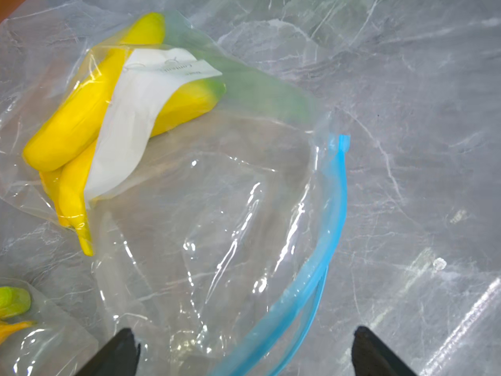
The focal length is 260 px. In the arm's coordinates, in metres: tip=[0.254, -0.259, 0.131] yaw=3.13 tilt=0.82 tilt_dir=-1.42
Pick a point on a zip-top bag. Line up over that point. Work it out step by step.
Zip-top bag: pixel (202, 246)
Where the gripper would land: (272, 314)
Error right in the image ~ -0.059 m
Error up in the image ~ 0.050 m
Image right, in the arm's axes = (cos(yaw), sin(yaw)) = (cos(3.13), sin(3.13)) = (-1.000, 0.012)
Image up, in the arm's axes = (-sin(yaw), cos(yaw)) = (-0.012, -1.000)
Move = error right * image right + error up * image up = -0.059 * (-1.000, 0.012) + 0.050 * (-0.012, -1.000) = (0.058, -0.051) m
Target = tip + move = (0.254, -0.259) + (0.058, -0.051) = (0.312, -0.310) m
Length of the move = sqrt(0.058**2 + (-0.051)**2) = 0.077 m
Lined up already (within 0.02 m)? 0.077 >= 0.02, so no
